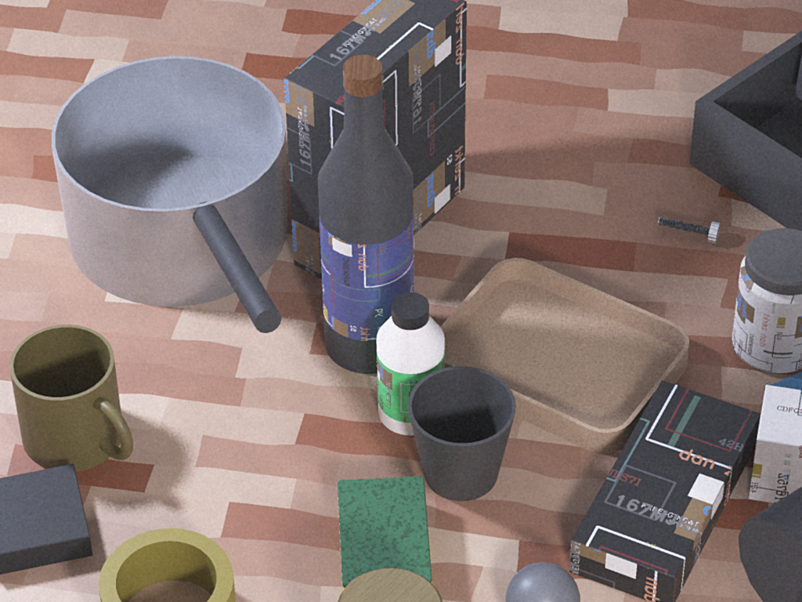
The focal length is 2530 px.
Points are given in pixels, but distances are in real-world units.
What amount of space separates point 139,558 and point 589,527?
0.346 metres

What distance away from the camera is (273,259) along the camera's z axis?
220.4 cm

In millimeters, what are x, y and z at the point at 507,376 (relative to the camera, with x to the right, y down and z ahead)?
(89, 63, 2105)

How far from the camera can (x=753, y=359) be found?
2100 mm

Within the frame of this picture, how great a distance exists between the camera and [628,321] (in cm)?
214.2

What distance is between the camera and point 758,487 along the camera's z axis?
6.559 ft

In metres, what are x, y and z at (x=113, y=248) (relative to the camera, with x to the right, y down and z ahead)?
(-0.243, -0.044, 2.134)

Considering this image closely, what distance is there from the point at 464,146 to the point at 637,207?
0.541ft

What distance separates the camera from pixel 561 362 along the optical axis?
211.6 cm

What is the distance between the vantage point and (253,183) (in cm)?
211.1

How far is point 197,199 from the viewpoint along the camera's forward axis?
226.0 centimetres

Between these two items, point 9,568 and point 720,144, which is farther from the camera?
point 720,144

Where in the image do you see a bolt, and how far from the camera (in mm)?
[693, 228], 2216 mm

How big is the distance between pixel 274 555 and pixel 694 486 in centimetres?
33.2

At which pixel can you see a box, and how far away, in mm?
(664, 494), 1964 mm

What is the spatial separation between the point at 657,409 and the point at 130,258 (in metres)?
0.464

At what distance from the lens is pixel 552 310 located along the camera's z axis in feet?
7.082

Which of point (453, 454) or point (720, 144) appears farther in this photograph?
point (720, 144)
